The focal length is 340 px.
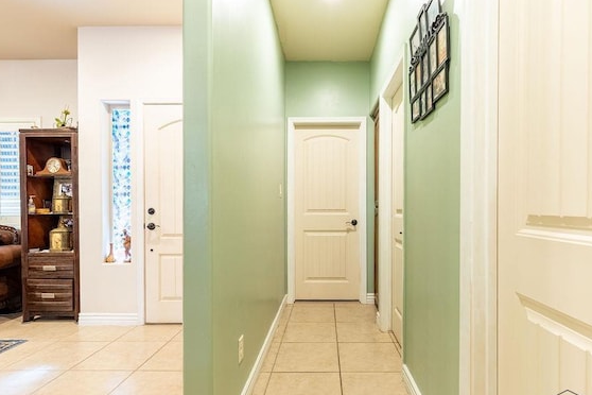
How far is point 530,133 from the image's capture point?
3.07 ft

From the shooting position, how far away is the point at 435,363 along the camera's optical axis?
153 cm

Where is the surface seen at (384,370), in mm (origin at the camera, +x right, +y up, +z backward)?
(600, -1171, -2269)

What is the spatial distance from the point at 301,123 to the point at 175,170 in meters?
1.51

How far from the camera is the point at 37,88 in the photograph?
403 cm

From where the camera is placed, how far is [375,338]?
2.84 m

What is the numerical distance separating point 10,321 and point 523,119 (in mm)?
4480

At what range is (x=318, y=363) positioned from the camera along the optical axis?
236 centimetres

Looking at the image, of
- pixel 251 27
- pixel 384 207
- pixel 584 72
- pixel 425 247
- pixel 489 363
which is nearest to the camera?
pixel 584 72

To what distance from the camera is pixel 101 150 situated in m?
3.27

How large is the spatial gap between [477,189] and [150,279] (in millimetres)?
3012

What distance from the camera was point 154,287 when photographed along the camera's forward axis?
10.6ft

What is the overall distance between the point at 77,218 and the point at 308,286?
251cm

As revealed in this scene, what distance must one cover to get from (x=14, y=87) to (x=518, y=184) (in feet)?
16.9

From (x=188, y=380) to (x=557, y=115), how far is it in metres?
1.48

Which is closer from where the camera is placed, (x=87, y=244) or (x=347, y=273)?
(x=87, y=244)

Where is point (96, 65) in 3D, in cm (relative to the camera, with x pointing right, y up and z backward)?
(-190, 125, -326)

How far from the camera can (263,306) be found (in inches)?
98.3

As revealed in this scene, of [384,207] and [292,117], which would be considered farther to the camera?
[292,117]

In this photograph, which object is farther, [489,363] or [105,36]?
[105,36]

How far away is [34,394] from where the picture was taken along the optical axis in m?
2.02

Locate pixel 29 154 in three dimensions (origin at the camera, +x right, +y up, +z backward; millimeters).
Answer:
(-2647, 423, -3380)

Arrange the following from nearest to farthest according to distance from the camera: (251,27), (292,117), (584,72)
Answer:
1. (584,72)
2. (251,27)
3. (292,117)
